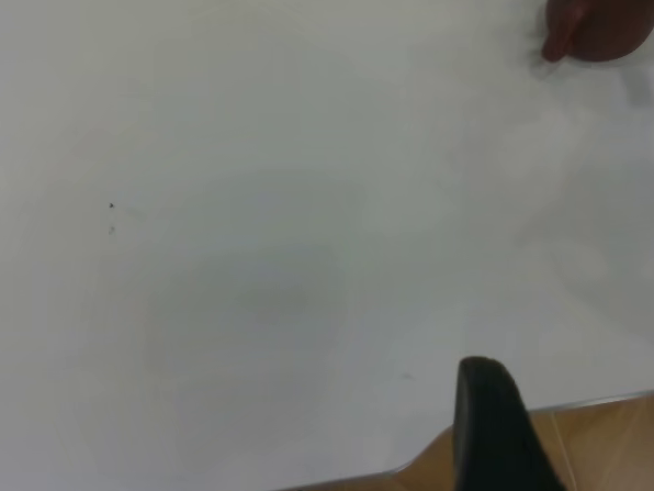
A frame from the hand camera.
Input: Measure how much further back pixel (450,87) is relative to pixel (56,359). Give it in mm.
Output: The distance from the camera to pixel (450,87) minus the distance to pixel (56,359) comes out to 107 mm.
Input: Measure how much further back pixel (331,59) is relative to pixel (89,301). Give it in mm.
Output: The distance from the camera to pixel (331,59) minus the distance to pixel (89,301) comes out to 101 mm.
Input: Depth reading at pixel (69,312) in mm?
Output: The z-distance from the camera to pixel (69,312) is 497 mm.
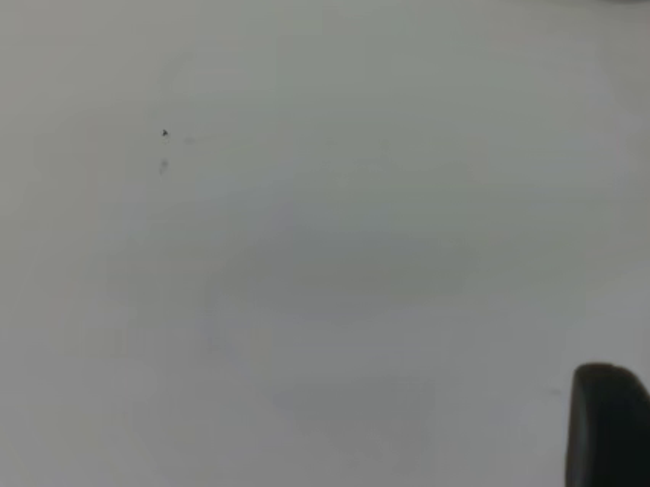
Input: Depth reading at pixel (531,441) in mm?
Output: The z-distance from the camera to pixel (531,441) is 463 mm.
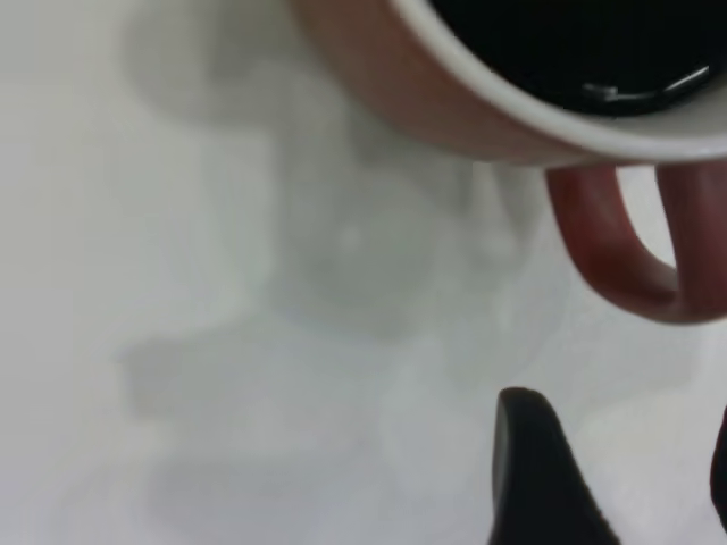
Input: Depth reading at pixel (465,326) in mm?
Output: The z-distance from the camera to pixel (465,326) is 199 mm.
